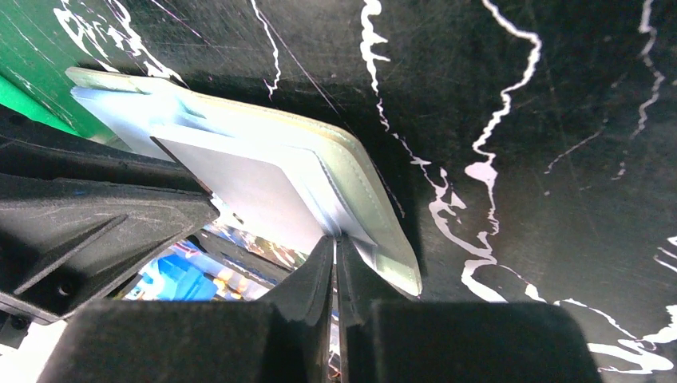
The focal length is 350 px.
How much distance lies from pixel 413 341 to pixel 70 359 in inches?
1.18

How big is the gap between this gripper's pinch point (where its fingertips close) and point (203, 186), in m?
0.06

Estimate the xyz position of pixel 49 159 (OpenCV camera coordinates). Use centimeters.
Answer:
(-11.6, -1.4, 13.7)

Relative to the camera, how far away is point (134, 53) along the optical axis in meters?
0.12

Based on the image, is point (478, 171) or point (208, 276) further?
point (208, 276)

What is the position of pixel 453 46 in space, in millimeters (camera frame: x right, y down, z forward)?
(19, -25, 57)

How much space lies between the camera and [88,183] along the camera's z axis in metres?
0.13

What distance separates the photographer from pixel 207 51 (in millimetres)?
94

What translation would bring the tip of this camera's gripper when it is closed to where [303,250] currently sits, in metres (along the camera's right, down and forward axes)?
(-0.010, 0.011, 0.029)

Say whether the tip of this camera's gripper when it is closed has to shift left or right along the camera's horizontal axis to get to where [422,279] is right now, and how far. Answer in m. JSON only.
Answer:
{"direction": "right", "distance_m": 0.044}

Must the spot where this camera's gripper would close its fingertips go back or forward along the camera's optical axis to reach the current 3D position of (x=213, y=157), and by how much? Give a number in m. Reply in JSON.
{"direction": "back", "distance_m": 0.024}

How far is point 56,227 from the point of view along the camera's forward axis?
13.2cm

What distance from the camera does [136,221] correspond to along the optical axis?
14.3 centimetres

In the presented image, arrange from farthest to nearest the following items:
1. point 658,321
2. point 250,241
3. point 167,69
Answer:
1. point 250,241
2. point 167,69
3. point 658,321

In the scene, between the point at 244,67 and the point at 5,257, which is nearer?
the point at 244,67

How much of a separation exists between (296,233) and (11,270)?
0.11m

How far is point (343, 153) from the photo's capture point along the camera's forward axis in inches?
3.33

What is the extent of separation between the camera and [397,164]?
92mm

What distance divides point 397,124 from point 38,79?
0.775ft

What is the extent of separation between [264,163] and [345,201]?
1.10 inches

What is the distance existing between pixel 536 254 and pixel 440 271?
4.6cm

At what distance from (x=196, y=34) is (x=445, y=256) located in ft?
0.34

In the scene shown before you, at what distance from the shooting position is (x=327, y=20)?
0.216 feet

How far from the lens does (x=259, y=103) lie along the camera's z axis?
0.334 feet

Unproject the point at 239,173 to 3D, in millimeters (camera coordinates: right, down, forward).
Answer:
(-37, -8, 127)

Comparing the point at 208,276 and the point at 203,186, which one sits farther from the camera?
the point at 208,276

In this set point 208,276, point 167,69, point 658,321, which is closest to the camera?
point 658,321
